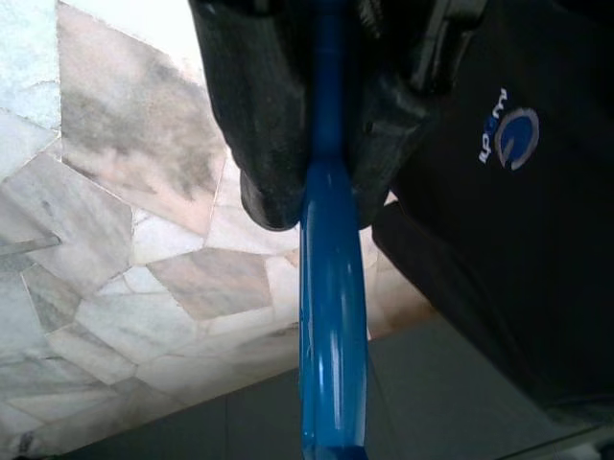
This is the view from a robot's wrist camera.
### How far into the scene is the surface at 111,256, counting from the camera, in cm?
about 90.3 cm

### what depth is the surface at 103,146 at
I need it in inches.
about 29.4 in

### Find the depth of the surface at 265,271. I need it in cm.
about 101.4 cm

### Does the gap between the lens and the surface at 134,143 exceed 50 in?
no

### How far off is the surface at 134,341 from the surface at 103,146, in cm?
about 59.4 cm

